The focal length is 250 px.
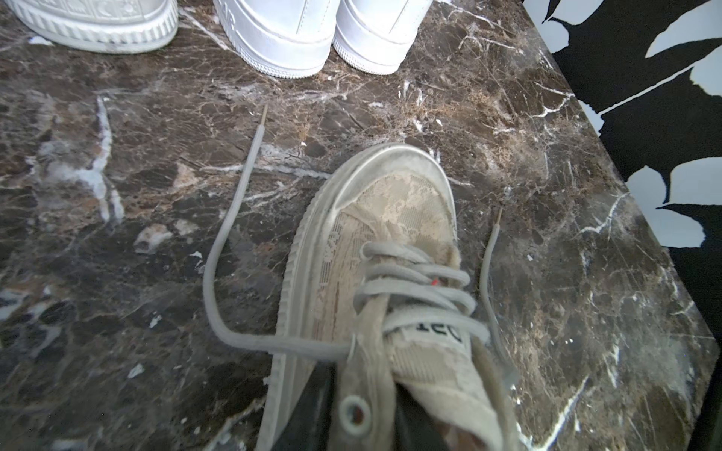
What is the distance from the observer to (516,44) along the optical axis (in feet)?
1.34

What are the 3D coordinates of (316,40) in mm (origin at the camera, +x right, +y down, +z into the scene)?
(-26, -115, 175)

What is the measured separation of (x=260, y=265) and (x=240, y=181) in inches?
2.00

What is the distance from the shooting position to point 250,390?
131 millimetres

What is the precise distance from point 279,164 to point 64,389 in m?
0.14

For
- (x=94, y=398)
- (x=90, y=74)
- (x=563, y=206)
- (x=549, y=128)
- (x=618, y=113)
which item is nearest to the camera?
(x=94, y=398)

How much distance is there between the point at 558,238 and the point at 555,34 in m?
0.45

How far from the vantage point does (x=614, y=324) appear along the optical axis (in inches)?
10.95

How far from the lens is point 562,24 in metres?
0.49

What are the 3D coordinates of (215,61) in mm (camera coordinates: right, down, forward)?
(-99, -105, 180)

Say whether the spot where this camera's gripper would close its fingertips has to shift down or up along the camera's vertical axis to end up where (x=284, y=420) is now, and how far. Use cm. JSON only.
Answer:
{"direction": "down", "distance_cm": 3.8}

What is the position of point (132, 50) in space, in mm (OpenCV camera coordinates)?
(-134, -95, 153)

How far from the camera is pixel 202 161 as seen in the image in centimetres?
15.6

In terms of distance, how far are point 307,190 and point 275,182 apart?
0.02 m

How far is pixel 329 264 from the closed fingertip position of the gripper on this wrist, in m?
0.04

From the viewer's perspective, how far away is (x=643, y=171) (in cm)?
44.3

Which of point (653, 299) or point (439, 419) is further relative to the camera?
point (653, 299)

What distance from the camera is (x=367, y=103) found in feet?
0.75

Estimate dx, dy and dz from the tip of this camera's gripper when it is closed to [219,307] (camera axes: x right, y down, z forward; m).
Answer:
(-0.073, -0.006, 0.041)

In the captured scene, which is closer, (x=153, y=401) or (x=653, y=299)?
(x=153, y=401)

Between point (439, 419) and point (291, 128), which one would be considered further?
point (291, 128)

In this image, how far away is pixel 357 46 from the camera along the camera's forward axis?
0.21 m

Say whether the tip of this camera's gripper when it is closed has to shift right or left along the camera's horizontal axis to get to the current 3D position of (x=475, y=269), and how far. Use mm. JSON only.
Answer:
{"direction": "right", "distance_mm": 106}

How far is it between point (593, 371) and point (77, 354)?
38.1 cm

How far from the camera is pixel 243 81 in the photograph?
0.18 meters

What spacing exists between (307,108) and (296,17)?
0.06 meters

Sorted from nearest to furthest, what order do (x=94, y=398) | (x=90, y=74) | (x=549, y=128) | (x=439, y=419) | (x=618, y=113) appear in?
1. (x=439, y=419)
2. (x=94, y=398)
3. (x=90, y=74)
4. (x=549, y=128)
5. (x=618, y=113)
